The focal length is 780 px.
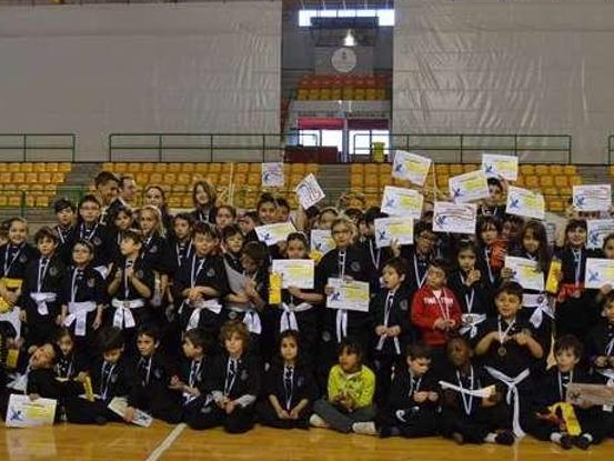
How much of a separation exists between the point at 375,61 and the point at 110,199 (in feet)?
67.7

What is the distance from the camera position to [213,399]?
5.36 meters

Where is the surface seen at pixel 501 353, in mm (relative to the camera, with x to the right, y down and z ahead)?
(1345, 853, 5430)

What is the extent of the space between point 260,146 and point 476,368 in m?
15.2

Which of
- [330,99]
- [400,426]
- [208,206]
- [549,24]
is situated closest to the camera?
[400,426]

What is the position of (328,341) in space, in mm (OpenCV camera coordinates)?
(160, 845, 5962)

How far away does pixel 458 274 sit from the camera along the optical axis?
230 inches

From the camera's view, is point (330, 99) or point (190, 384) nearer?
point (190, 384)

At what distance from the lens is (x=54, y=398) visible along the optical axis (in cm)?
548

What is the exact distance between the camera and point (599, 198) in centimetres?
667

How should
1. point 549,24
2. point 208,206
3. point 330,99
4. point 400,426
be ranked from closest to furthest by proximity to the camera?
point 400,426, point 208,206, point 549,24, point 330,99

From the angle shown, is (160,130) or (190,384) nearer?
(190,384)

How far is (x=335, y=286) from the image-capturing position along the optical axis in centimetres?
580

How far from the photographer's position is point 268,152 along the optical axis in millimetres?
20212

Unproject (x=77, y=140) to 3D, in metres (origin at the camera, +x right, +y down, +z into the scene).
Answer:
(-6.00, -2.35, 20.33)

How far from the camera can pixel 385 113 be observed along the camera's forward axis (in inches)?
909

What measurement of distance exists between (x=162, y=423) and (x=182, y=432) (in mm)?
245

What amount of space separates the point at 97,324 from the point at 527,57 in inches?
633

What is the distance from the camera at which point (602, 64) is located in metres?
19.2

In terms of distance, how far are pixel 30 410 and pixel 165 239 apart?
5.46 feet

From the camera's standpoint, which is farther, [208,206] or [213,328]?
[208,206]

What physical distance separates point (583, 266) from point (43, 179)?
15760 millimetres

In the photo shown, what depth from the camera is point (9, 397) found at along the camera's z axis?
5419 millimetres
